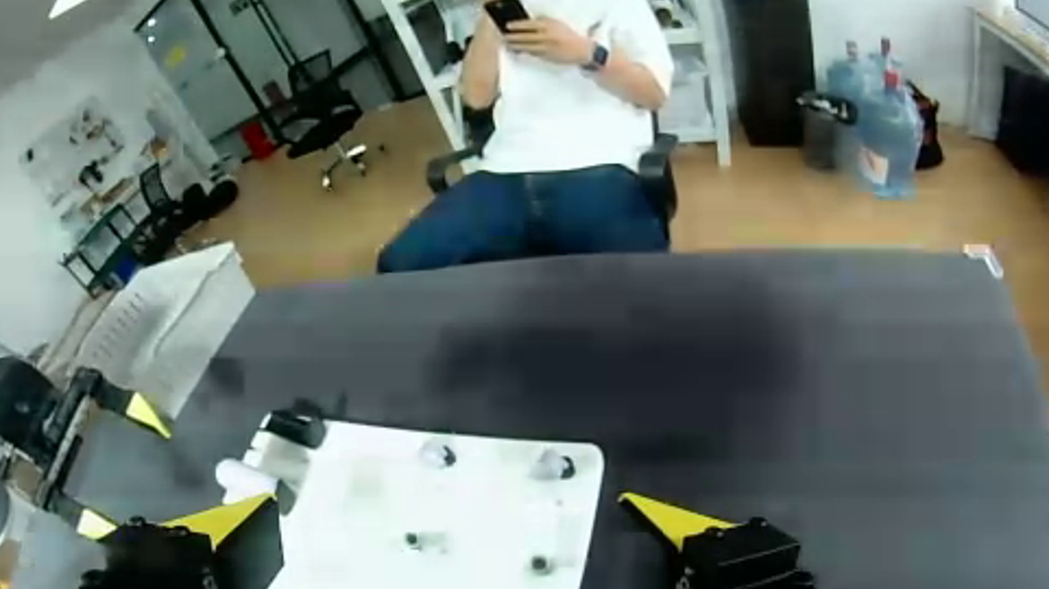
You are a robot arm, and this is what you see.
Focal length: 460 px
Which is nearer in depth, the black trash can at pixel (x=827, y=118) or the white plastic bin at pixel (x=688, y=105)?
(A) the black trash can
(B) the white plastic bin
A
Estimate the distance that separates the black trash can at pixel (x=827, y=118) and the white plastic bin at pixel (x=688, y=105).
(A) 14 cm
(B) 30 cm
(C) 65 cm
C
